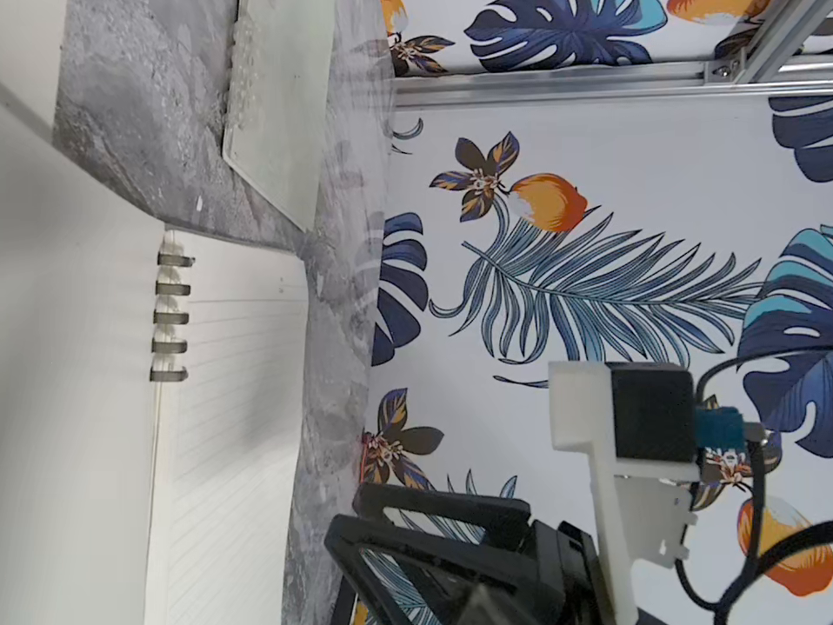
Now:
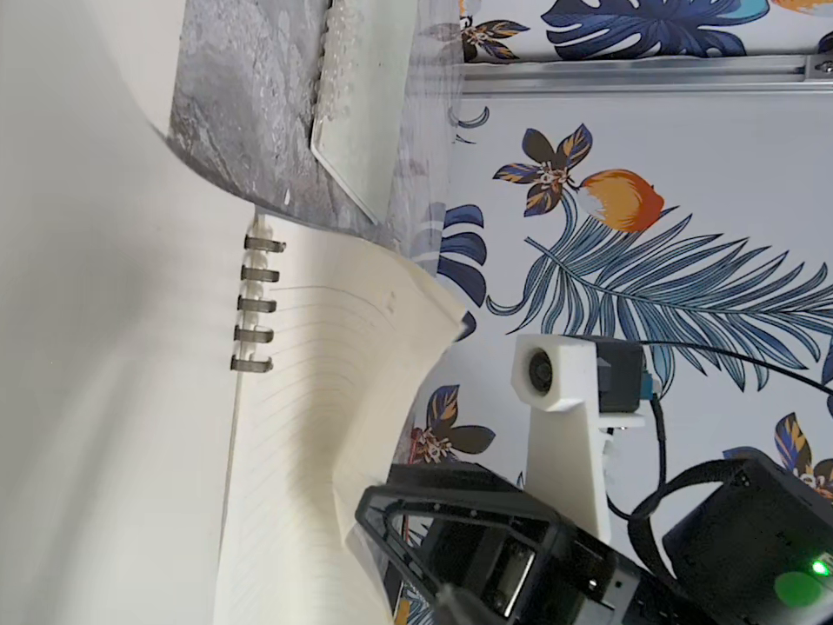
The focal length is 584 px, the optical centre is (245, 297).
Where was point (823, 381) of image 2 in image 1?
[738, 363]
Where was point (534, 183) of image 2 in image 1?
[468, 190]
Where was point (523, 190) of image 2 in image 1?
[458, 197]
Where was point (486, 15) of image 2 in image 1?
[413, 31]
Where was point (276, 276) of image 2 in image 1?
[188, 290]
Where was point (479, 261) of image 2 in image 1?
[420, 266]
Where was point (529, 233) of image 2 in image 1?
[466, 237]
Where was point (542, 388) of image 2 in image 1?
moved
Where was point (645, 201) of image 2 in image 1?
[570, 202]
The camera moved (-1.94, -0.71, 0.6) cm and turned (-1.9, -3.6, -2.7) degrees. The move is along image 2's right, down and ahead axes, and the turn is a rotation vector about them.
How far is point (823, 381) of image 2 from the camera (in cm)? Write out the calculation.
In image 1: (738, 363)
Lens distortion: small
Without the rotation = (738, 363) rotated by (1.9, 3.6, 2.7) degrees = (799, 372)
Parallax in x = 799 - 823 = -24 px
Pixels from centre = 799 - 245 = 554 px
Depth = (focal length × move right - pixels from centre × move ahead) / parallax = (584 × (-1.94) - 554 × 0.6) / (-24) = (-1132.96 - 332.4) / (-24) = -1465.36 / (-24) = 61.1 cm
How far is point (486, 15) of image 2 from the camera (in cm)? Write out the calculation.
In image 1: (413, 31)
Lens distortion: small, but non-square pixels can throw off triangulation
Depth by eye ≈ 70.4 cm
